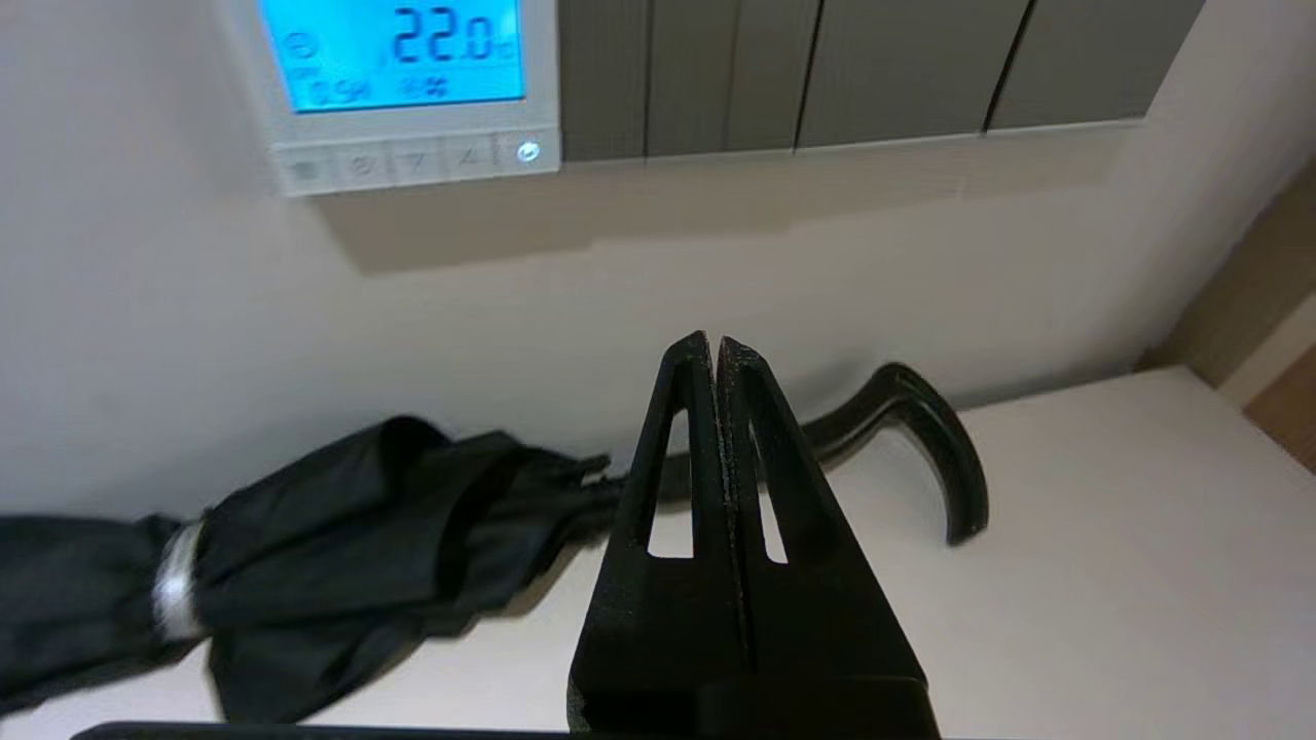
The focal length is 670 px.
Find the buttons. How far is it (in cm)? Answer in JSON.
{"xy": [410, 161], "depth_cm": 20.6}
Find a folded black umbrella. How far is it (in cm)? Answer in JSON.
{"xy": [410, 513], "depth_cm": 24.5}
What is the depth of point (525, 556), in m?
0.259
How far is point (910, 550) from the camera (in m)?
0.330
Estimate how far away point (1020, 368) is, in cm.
43.5
